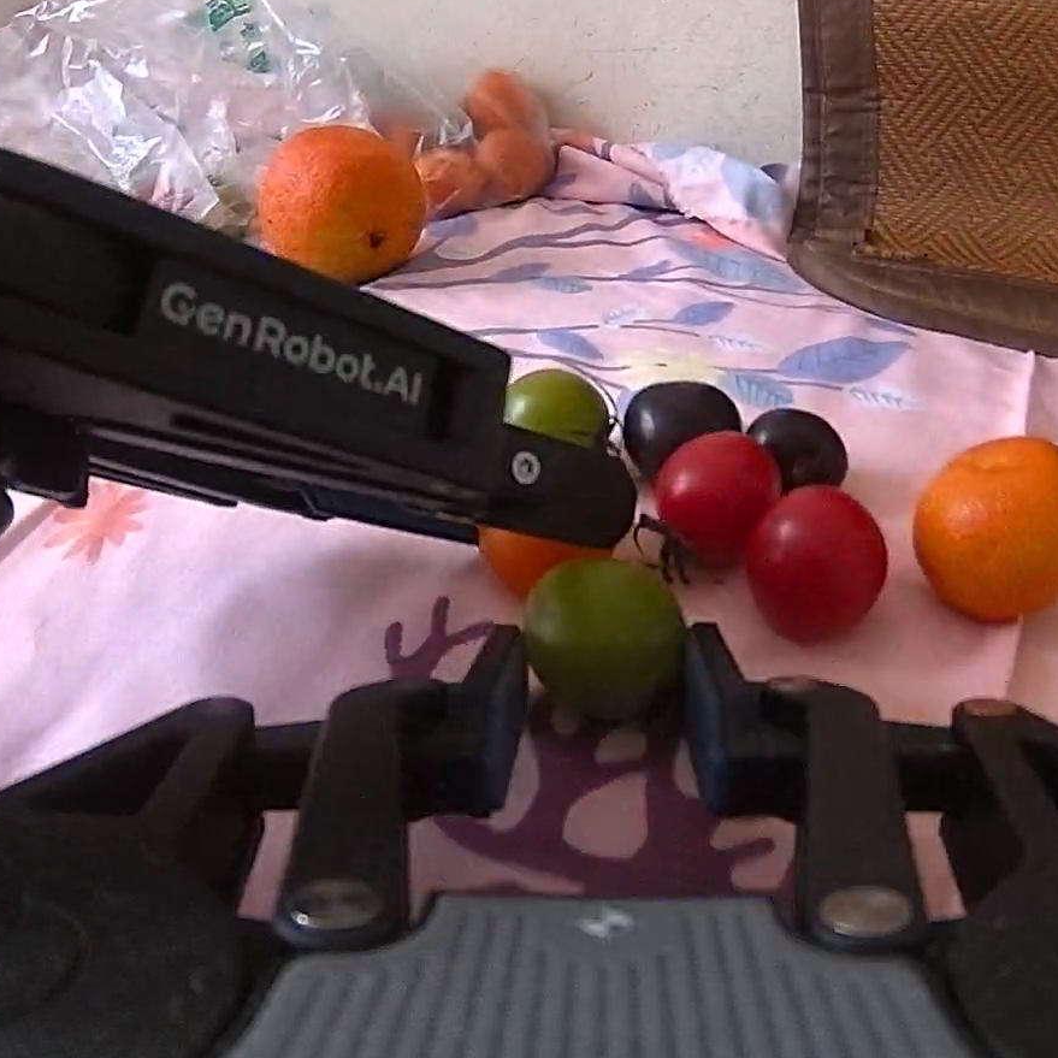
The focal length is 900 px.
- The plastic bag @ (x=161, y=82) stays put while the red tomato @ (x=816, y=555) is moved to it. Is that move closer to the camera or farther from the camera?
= farther
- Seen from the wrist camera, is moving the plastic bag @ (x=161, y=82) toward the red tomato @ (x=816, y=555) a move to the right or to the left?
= right
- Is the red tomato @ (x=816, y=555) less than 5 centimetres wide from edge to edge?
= yes
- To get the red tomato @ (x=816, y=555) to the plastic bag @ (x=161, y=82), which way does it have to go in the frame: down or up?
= up
